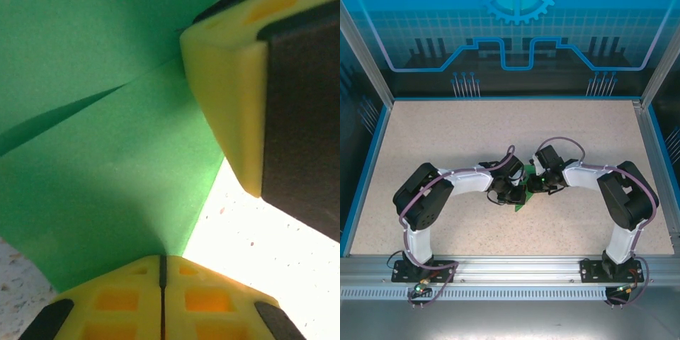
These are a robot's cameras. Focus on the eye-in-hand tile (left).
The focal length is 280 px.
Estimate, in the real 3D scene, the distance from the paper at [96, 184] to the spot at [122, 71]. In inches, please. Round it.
1
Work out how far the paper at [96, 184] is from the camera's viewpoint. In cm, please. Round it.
7
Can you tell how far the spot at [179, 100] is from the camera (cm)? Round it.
8
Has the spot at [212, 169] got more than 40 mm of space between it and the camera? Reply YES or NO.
YES
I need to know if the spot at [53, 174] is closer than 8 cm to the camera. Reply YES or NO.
YES
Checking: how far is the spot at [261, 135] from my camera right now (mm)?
46
